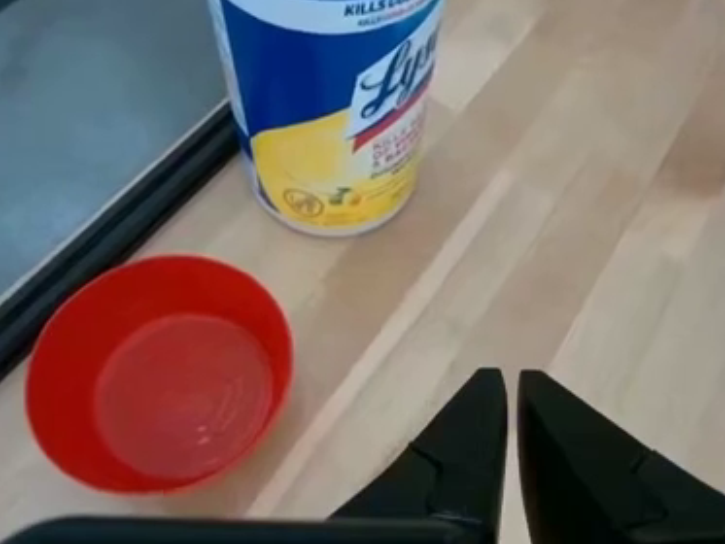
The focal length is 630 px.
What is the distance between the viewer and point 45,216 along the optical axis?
145.0 centimetres

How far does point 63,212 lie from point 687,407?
140.0 centimetres

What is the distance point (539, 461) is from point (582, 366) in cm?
29.7

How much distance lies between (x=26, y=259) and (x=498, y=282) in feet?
4.188

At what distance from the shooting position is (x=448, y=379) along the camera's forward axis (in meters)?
0.355

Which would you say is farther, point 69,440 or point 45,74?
point 45,74

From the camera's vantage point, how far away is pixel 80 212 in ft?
4.780

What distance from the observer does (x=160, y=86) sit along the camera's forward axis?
1.630 meters

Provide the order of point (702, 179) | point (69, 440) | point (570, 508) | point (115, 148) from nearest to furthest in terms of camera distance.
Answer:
point (570, 508)
point (69, 440)
point (702, 179)
point (115, 148)

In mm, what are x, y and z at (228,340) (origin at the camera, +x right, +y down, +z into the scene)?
(-73, 39, 363)

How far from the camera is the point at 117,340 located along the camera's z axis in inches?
14.03

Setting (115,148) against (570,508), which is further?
(115,148)

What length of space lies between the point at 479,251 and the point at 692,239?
0.150 m

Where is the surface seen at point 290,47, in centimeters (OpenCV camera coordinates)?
(-2.8, -9.1, 26.4)

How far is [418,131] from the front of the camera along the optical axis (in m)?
0.347

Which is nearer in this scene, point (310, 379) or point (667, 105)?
point (310, 379)

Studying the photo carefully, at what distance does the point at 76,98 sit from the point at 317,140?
1489 millimetres

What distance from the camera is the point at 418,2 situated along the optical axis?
258 millimetres

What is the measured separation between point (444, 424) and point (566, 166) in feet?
1.265

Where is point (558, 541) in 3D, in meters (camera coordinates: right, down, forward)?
(0.024, 0.034, 0.075)

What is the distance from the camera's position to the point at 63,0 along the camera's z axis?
1761 mm

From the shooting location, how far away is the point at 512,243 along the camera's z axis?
398 mm

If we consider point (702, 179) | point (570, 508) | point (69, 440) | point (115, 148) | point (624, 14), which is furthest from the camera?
point (115, 148)
